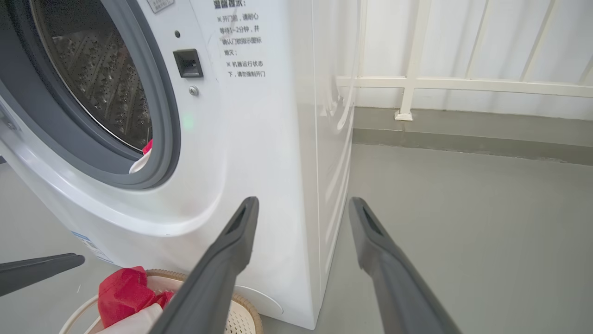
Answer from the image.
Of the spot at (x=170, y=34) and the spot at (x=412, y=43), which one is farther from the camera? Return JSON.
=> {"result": "spot at (x=412, y=43)"}
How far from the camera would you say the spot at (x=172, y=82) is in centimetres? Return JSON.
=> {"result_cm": 21.2}
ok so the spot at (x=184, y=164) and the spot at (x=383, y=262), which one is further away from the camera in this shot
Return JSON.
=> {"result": "spot at (x=184, y=164)"}
